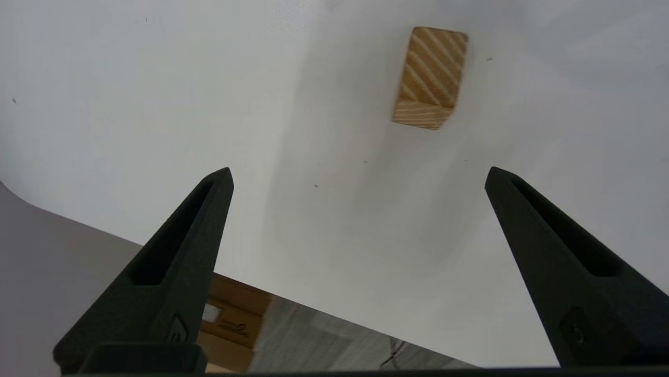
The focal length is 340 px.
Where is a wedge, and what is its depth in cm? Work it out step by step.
Pixel: (430, 78)
Opposite edges: (420, 127), (441, 29)
Apparent size = sqrt((441 - 420)^2 + (127 - 29)^2) = 100 px
True size: about 4.5 cm
Depth = focal length * true size / apparent size = 340 * 4.5 / 100 = 15.3 cm
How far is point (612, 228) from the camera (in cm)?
19.5
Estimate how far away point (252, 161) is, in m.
0.219
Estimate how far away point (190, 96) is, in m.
0.198
